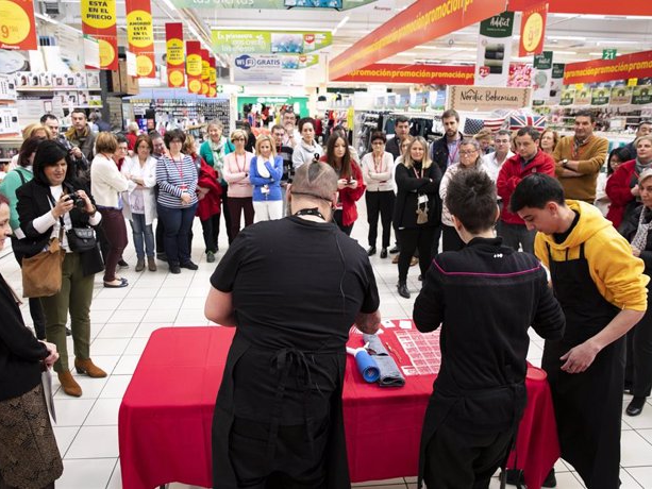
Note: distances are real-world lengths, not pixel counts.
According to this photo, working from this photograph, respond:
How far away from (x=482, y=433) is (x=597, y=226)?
94 cm

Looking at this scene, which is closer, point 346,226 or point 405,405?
point 405,405

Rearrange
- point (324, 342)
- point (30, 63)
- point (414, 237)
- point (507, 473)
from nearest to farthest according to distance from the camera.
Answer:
point (324, 342)
point (507, 473)
point (414, 237)
point (30, 63)

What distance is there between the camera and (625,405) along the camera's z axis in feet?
11.5

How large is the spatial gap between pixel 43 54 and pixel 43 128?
656 centimetres

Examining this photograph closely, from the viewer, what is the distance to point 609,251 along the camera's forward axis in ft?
6.63

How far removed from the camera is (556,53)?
21.3 m

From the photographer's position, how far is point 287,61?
13369 millimetres

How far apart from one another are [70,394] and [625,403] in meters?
3.80

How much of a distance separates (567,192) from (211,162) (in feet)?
14.0

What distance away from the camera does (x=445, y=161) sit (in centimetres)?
612

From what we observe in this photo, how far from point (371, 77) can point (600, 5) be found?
914 centimetres

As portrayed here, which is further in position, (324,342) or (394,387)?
(394,387)

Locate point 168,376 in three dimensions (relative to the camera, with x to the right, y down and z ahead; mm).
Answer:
(-695, 584, 2232)

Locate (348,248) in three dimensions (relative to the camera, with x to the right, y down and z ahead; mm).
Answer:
(72, 12, 1654)

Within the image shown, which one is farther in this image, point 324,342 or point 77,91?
point 77,91

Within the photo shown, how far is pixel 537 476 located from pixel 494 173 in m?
3.58

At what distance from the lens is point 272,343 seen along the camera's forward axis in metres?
1.56

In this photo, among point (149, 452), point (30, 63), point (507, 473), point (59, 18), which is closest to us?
point (149, 452)

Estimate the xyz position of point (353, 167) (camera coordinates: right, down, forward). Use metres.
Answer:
(0.29, -0.81, 5.35)

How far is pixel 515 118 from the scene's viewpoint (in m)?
7.07

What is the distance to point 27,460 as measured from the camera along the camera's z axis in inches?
81.6

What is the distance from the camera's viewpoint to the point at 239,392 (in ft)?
5.28
